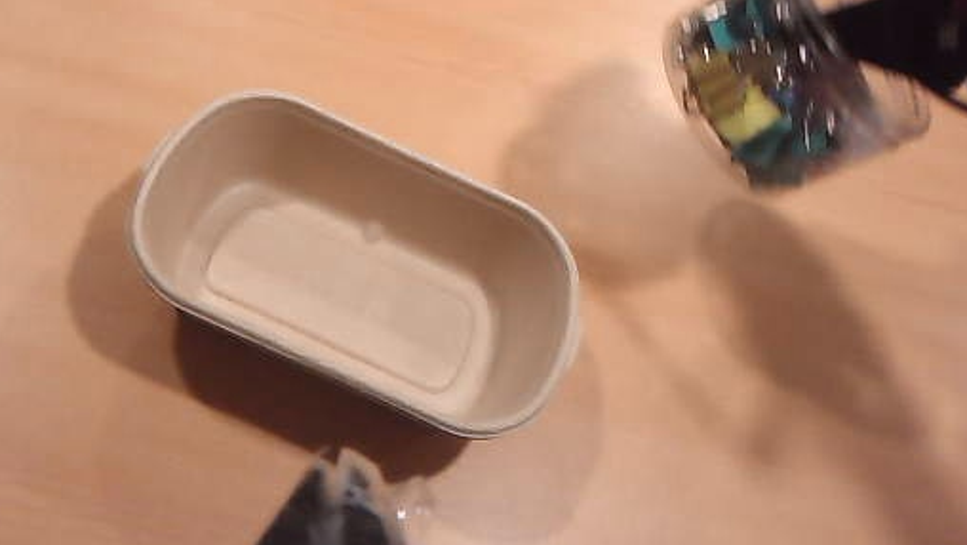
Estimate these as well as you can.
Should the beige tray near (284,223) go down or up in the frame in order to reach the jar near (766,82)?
up
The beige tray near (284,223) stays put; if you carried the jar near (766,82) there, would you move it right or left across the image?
left
